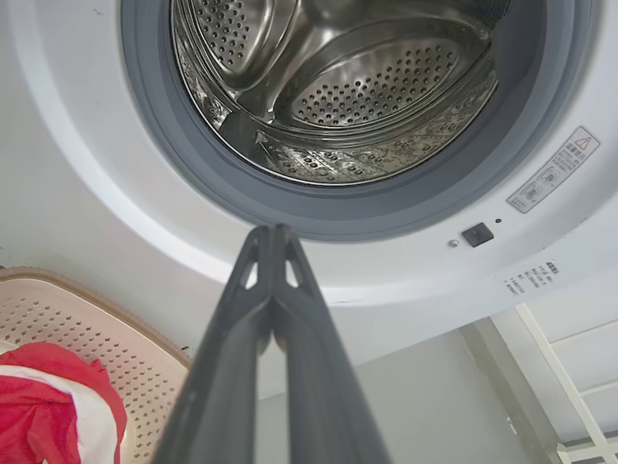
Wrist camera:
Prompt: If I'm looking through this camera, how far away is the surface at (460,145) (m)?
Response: 0.370 m

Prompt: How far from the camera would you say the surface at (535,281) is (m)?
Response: 0.396 m

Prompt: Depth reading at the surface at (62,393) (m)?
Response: 0.345 m

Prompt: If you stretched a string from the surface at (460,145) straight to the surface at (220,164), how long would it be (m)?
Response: 0.231 m

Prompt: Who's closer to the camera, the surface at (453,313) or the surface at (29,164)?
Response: the surface at (29,164)

